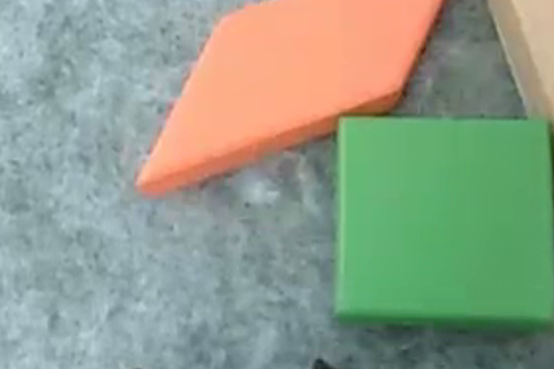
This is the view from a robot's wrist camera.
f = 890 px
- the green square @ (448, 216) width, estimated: 3 cm
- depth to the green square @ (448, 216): 15 cm
